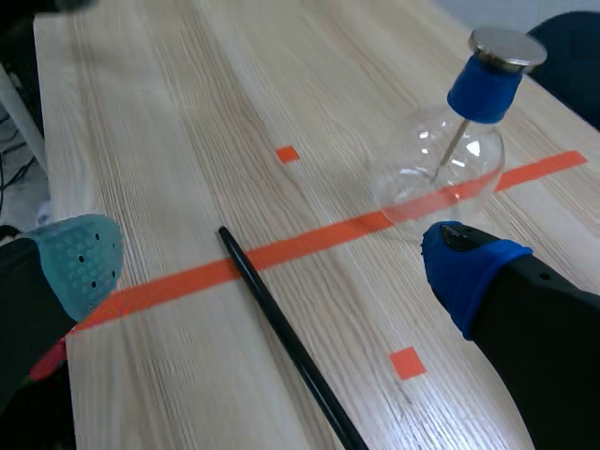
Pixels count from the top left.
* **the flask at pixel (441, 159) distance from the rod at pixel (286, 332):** 6.4 inches
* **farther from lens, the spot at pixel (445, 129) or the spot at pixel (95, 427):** the spot at pixel (445, 129)
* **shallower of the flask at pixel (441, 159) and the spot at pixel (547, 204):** the flask at pixel (441, 159)
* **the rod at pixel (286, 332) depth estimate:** 9.6 inches
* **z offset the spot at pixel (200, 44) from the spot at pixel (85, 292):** 14.1 inches
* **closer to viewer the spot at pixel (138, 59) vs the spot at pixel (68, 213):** the spot at pixel (68, 213)
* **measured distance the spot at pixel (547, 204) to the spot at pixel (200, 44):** 17.1 inches
